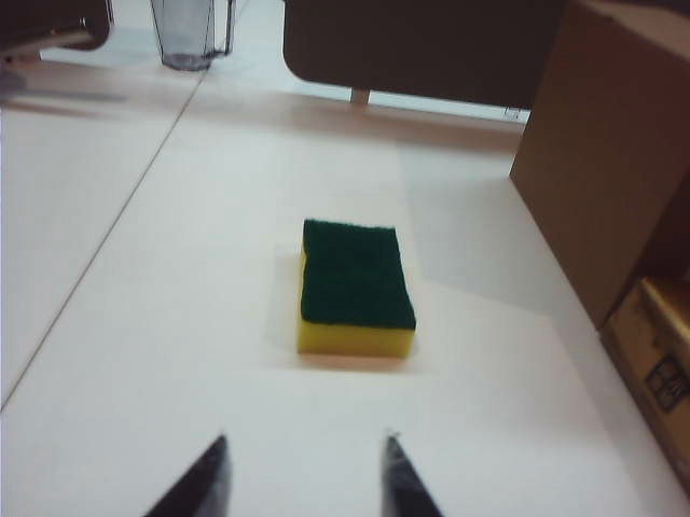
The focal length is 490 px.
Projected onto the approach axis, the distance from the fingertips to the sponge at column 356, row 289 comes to 19.6 cm.
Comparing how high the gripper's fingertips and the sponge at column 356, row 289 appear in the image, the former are lower.
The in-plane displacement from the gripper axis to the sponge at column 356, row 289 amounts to 0.9 cm right and 8.6 cm down.
